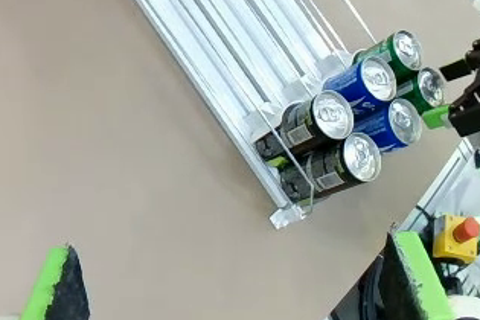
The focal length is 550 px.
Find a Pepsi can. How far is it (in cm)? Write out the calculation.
Pixel: (366, 83)
Edges: (348, 68), (384, 105)
Span in the image = sqrt((384 - 348)**2 + (105 - 68)**2) = 52 px
Physical span ~ 5.6 cm
Depth = focal length * physical span / span in the image = 550 * 5.6 / 52 = 59.2 cm
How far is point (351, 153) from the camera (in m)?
0.534
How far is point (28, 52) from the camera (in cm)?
55.1
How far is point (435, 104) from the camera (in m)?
0.600
